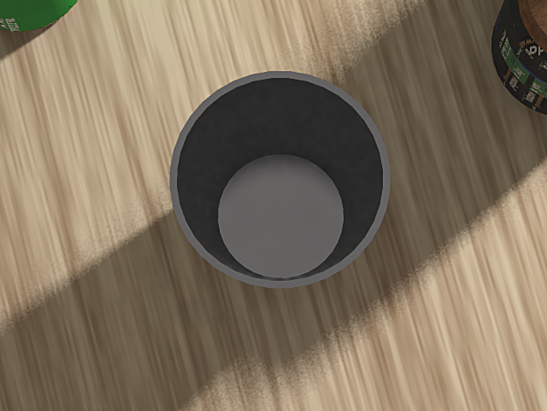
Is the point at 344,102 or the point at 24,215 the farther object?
the point at 24,215

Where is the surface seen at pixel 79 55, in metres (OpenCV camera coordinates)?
(-0.090, -0.070, 0.883)

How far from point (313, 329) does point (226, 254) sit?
0.187 ft

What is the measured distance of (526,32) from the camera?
0.799 metres

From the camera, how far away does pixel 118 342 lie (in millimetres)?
860

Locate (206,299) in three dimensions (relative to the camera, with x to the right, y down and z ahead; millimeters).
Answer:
(-30, 42, 863)

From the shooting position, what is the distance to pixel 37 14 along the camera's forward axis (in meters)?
0.860

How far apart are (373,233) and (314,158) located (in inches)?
3.91

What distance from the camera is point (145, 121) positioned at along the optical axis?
0.878 m

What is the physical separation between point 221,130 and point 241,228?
0.066 meters

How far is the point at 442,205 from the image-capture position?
0.870 m

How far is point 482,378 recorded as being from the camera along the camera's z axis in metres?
0.856

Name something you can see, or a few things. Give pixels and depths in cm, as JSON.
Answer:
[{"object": "cup", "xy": [279, 179], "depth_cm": 86.8}]

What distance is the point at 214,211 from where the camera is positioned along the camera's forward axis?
0.858 m

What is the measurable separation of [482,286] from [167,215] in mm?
147

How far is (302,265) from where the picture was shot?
861 millimetres

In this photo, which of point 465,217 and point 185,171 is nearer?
point 185,171

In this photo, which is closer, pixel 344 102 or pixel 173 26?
pixel 344 102
